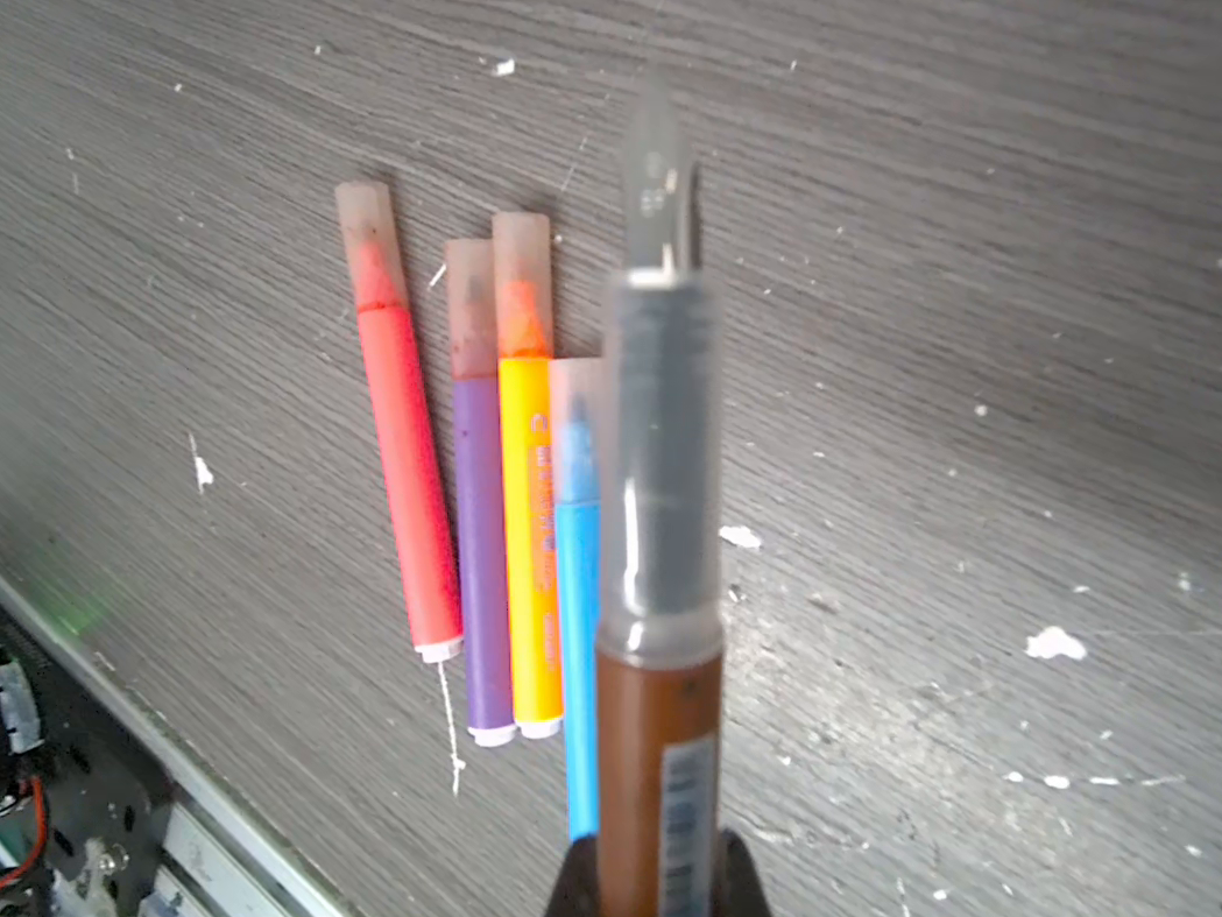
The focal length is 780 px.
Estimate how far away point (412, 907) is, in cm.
25.7
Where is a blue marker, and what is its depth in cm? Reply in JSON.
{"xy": [576, 378], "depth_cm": 20.4}
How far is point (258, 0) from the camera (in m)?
0.255
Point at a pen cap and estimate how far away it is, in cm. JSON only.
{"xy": [521, 232], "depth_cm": 20.6}
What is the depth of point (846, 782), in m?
0.190
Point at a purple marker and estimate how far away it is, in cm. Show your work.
Position in the image: (474, 353)
Edges: (468, 239), (491, 746)
Size in the image = √((491 − 468)² + (746 − 239)²) = 508 px
Physical size ≈ 13.2 cm
Depth = focal length × physical size / size in the image = 780 × 13.2 / 508 = 20.3 cm
